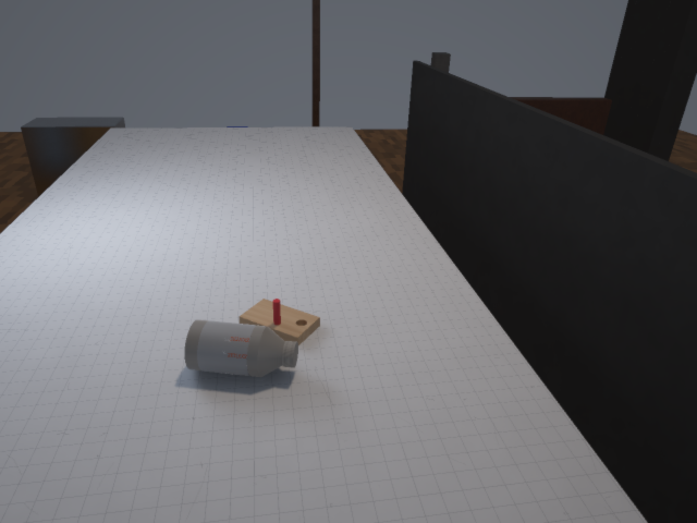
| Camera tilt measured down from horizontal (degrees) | 27 |
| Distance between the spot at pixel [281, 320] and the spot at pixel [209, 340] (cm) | 12.7 |
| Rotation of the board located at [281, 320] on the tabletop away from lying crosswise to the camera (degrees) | 29 |
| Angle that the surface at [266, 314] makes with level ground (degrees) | 0 |
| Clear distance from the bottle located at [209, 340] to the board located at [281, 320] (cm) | 3.5 |
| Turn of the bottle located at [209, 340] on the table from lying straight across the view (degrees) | 7 |
